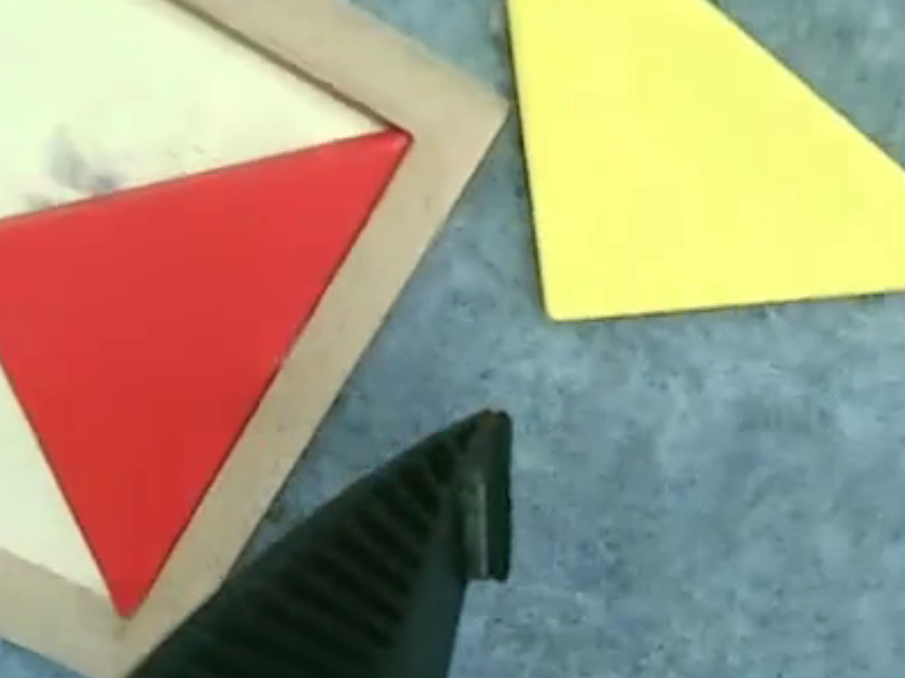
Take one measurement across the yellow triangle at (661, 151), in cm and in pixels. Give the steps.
Actual size: about 4.6 cm
Endpoints: (544, 288), (754, 44)
Size in pixels = sqrt((754 - 544)^2 + (288 - 44)^2) = 322 px
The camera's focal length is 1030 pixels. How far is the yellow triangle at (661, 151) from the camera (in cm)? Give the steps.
Distance = focal length * actual size / size in pixels = 1030 * 4.6 / 322 = 14.7 cm
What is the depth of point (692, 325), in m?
0.164
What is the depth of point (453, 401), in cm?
16.9
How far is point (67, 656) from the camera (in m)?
0.174
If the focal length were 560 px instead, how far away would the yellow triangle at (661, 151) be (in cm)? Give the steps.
Distance = focal length * actual size / size in pixels = 560 * 4.6 / 322 = 8.0 cm
